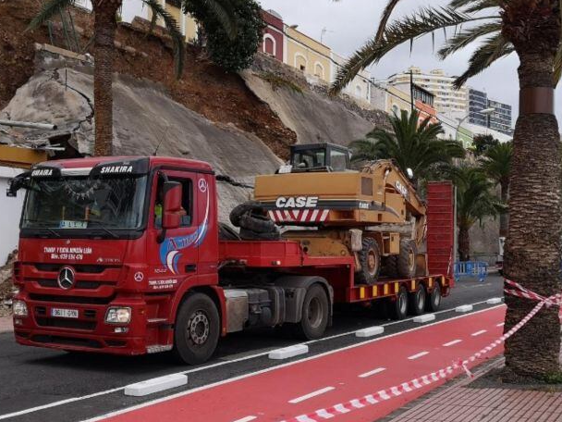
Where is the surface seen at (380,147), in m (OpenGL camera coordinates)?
(5.02, 3.21, -36.58)

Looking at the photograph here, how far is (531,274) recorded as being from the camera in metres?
9.49

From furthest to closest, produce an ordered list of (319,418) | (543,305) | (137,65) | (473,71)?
1. (137,65)
2. (473,71)
3. (543,305)
4. (319,418)

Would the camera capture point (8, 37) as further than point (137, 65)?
No

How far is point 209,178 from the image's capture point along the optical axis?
439 inches

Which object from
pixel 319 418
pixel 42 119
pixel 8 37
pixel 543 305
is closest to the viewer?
pixel 319 418

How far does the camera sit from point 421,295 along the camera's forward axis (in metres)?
18.4

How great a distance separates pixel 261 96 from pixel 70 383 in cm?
3499

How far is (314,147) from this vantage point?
15.4m

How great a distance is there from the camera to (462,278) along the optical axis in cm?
4003

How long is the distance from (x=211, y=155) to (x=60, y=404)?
25.3 meters

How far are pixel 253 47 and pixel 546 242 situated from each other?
33876 millimetres

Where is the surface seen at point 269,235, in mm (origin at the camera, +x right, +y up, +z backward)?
(-206, -430, -12638)

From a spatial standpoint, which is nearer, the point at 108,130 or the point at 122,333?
the point at 122,333

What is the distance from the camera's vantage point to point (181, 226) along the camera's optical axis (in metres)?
10.4

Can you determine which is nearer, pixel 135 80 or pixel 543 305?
pixel 543 305

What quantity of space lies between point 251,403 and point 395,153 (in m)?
28.8

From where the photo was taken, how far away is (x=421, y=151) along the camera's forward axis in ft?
116

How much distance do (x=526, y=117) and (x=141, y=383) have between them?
608 centimetres

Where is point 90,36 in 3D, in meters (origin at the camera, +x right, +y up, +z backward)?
(-9.25, 8.44, -34.65)

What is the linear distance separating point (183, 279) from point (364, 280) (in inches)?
236

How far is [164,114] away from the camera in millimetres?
32671

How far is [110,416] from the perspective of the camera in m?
7.43
